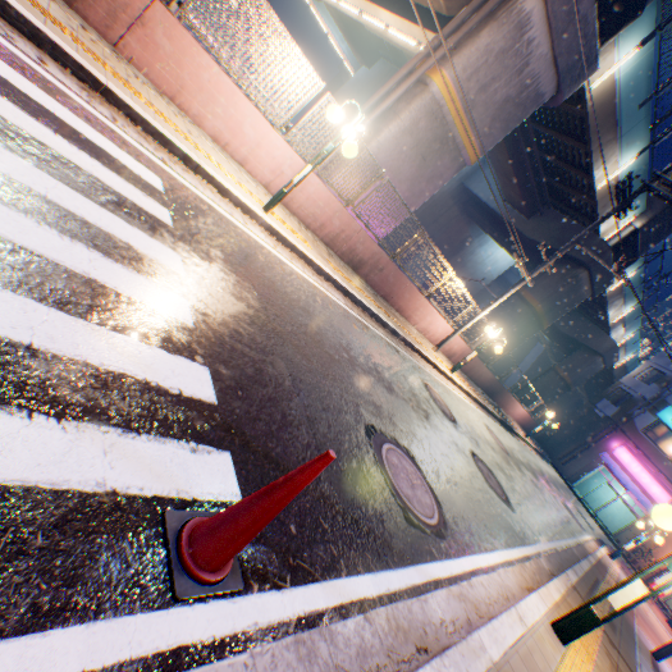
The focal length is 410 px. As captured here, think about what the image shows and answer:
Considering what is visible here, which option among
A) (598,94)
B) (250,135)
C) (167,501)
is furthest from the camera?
(598,94)

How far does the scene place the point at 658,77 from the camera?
13405 millimetres

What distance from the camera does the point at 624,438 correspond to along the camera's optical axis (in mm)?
31131

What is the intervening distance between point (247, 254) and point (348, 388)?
2315mm

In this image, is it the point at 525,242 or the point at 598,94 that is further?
the point at 525,242

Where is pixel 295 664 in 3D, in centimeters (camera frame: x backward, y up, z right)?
(-203, -158, -19)

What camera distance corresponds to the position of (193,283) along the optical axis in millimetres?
3861

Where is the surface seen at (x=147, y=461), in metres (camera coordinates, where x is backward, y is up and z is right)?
(-2.16, -0.63, -0.95)

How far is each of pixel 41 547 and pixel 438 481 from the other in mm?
5077

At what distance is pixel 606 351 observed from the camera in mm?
29672

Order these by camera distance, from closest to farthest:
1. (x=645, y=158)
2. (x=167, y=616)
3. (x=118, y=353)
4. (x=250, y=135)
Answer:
(x=167, y=616)
(x=118, y=353)
(x=250, y=135)
(x=645, y=158)

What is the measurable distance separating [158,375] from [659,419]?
38363 millimetres

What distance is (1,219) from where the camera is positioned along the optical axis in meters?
2.48

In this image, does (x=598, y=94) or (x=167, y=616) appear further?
(x=598, y=94)

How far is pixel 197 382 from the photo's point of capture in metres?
2.92

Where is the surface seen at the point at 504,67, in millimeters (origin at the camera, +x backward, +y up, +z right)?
(-10448, 7160, 4515)

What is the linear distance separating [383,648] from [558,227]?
22.8 metres

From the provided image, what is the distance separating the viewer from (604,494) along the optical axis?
1309 inches

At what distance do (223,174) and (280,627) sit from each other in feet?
20.9

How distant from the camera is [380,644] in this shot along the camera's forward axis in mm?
2596

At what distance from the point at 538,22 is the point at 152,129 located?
10206mm

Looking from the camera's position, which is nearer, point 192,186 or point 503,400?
point 192,186

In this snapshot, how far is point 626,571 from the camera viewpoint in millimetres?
19330
